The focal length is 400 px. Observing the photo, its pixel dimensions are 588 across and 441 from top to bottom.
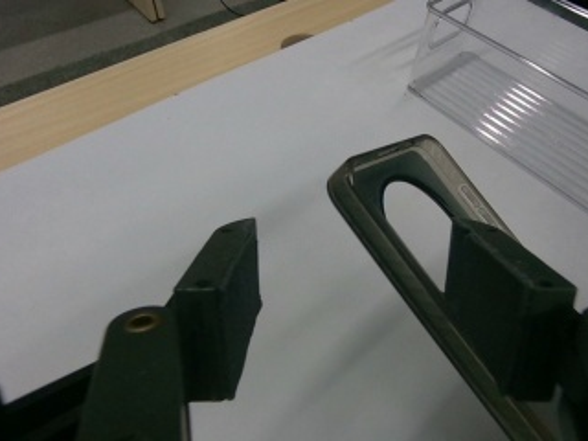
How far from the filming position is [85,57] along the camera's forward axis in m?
1.441

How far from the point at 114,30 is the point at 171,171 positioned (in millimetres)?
1540

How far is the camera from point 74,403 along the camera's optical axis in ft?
0.217

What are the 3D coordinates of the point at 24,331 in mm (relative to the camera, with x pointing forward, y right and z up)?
(223, -144, -60)

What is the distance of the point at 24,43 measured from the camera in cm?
147.5

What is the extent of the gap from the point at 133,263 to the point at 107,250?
0.76 inches

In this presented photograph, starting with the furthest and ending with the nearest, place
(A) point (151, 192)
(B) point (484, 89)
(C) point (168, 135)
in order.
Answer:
(B) point (484, 89) > (C) point (168, 135) > (A) point (151, 192)

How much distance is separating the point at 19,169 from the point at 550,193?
0.381 m

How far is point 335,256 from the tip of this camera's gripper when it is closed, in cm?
14.1

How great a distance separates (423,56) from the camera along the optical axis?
0.329m

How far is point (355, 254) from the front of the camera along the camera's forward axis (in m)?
0.254

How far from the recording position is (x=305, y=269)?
0.812 ft

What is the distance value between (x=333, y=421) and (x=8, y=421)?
16.8 cm

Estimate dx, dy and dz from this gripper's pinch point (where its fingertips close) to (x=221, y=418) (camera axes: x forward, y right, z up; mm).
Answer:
(88, -53, -91)

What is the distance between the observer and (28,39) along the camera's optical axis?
149.0 cm

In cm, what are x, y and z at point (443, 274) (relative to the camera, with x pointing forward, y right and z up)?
(24.6, 9.5, -3.4)

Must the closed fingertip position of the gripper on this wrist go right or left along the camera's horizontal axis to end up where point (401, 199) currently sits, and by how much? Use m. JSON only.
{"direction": "right", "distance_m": 0.059}

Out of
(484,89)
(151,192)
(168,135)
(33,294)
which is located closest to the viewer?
(33,294)

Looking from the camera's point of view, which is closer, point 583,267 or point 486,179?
point 583,267

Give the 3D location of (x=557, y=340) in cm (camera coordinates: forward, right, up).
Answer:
(6.7, 4.7, -2.1)

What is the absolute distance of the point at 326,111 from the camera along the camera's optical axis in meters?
0.330

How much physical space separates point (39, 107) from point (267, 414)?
314 millimetres

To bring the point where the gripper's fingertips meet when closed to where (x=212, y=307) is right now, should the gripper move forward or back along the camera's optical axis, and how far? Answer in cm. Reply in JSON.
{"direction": "back", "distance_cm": 3.9}

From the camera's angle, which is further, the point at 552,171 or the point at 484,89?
the point at 484,89

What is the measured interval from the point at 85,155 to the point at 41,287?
0.103 meters

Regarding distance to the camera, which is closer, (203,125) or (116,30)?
(203,125)

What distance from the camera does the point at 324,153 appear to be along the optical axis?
0.303m
